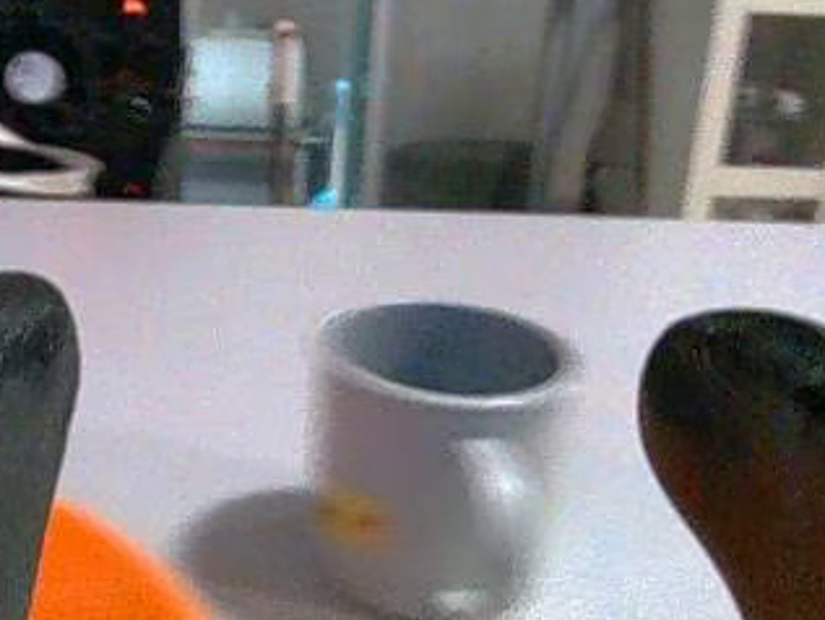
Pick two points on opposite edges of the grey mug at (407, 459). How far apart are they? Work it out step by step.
Actual span ≈ 7.4 cm
Edge pixels: (313, 445), (552, 481)
Span in pixels = √((552 − 313)² + (481 − 445)²) = 242 px
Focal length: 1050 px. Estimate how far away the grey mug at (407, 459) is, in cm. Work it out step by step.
Distance = focal length × actual span ÷ span in pixels = 1050 × 7.4 ÷ 242 = 32.1 cm
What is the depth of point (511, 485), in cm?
29.7
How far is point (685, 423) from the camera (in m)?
0.096
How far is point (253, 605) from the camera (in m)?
0.325
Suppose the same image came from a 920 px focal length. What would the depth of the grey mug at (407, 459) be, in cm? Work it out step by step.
Distance = focal length × actual span ÷ span in pixels = 920 × 7.4 ÷ 242 = 28.1 cm
